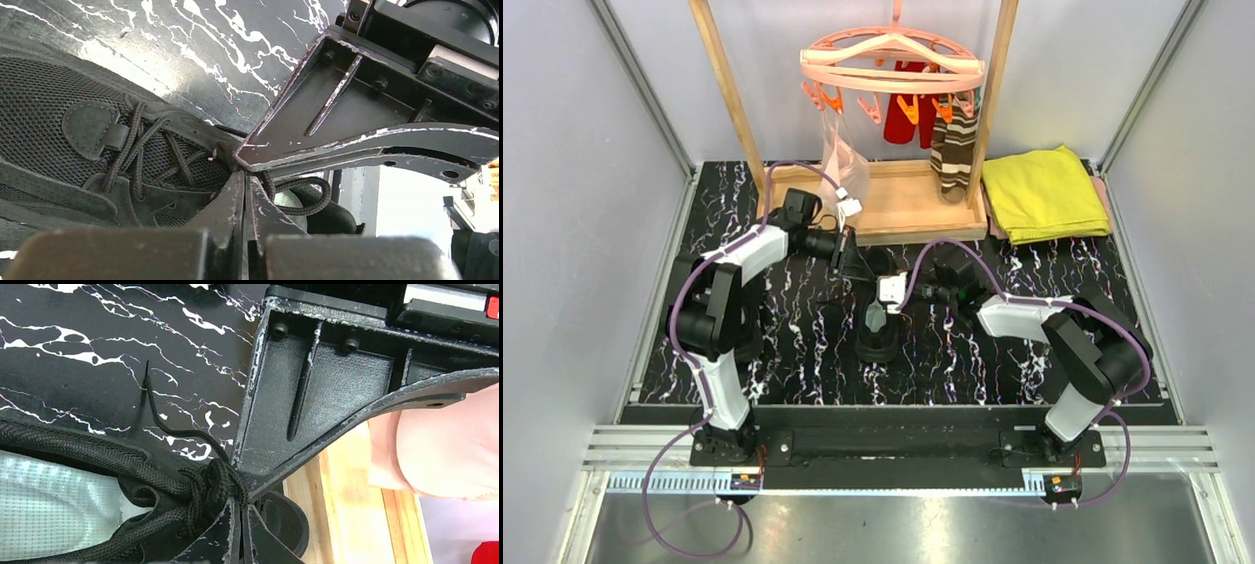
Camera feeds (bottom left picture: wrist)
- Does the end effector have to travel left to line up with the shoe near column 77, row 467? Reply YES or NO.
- YES
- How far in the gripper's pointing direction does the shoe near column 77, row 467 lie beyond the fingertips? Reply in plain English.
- Looking down the gripper's axis, the fingertips are behind the shoe near column 77, row 467 by 29 mm.
